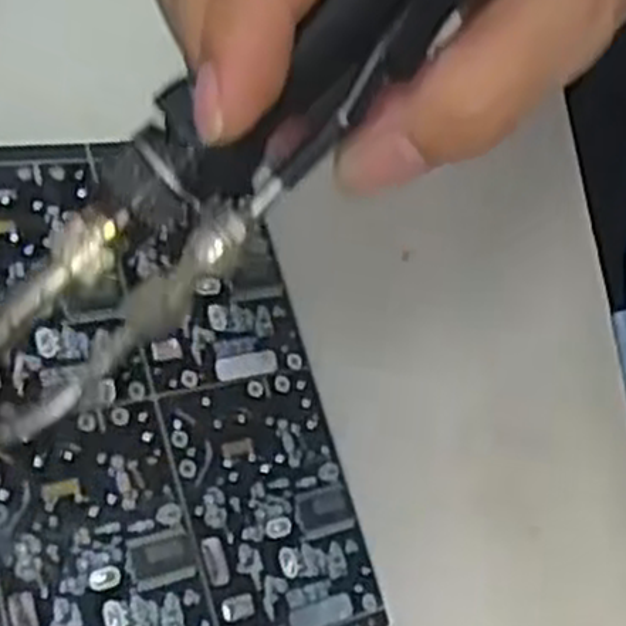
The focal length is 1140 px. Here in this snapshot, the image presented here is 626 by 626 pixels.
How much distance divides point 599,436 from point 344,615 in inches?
3.38

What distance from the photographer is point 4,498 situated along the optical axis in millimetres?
254

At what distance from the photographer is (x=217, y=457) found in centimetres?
28.5

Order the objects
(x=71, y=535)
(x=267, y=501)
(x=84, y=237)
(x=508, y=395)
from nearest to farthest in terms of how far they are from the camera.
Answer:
(x=84, y=237)
(x=71, y=535)
(x=267, y=501)
(x=508, y=395)

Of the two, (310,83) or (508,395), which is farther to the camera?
(508,395)

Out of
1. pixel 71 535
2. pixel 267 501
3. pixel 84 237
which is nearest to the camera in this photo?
pixel 84 237

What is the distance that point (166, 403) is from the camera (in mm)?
282

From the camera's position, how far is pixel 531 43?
8.67 inches

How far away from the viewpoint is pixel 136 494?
27.1 centimetres

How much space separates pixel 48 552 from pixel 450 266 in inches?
5.39

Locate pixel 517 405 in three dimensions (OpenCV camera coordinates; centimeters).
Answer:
(5.7, 2.5, 31.8)

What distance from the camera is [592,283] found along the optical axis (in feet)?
1.062

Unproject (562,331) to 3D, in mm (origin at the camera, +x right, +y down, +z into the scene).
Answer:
(71, 5, 322)

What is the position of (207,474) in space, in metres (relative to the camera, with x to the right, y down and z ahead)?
(-0.025, 0.039, 0.282)

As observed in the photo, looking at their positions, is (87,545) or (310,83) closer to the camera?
(310,83)

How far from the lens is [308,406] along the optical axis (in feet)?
1.000

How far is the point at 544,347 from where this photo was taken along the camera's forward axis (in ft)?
1.053

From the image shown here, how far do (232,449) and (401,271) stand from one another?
74 millimetres

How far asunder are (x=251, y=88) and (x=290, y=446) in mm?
122

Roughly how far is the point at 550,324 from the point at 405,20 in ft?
0.433

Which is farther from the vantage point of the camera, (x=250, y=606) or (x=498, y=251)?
(x=498, y=251)

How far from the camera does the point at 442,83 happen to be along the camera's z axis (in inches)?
8.64
